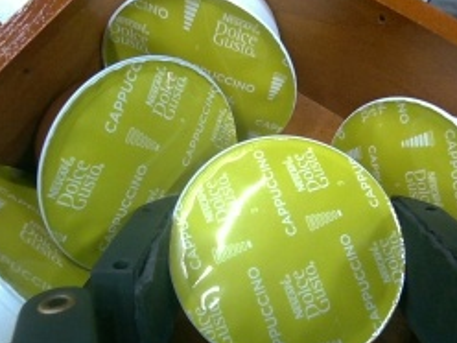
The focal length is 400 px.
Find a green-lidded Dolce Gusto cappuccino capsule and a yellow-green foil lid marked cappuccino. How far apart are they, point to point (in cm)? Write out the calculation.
Green-lidded Dolce Gusto cappuccino capsule: at (437, 159), depth ≈ 9.2 cm
Yellow-green foil lid marked cappuccino: at (288, 244), depth ≈ 7.7 cm
Difference across the image ≈ 4.0 cm
Depth difference = 9.2 − 7.7 = 1.5 cm
Straight-line distance = √(difference across the image² + depth difference²) = √(4.0² + 1.5²) = 4.3 cm
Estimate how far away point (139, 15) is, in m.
0.096
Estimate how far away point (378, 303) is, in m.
0.078
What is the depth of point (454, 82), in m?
0.105
